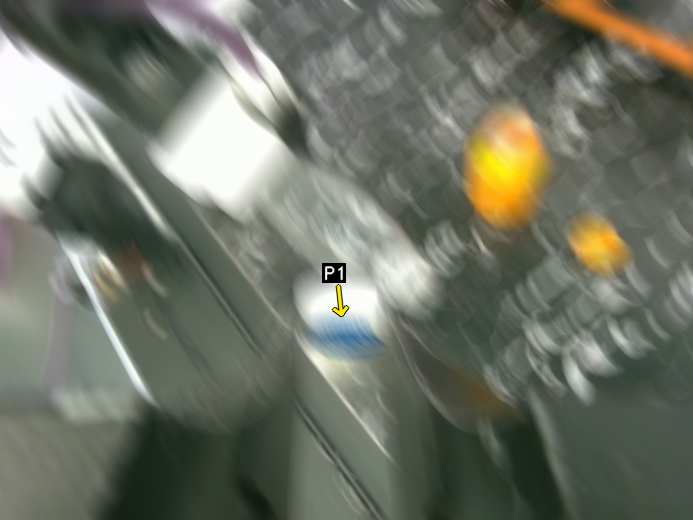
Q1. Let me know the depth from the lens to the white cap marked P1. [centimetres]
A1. 14

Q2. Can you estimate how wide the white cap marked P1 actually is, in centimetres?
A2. 3

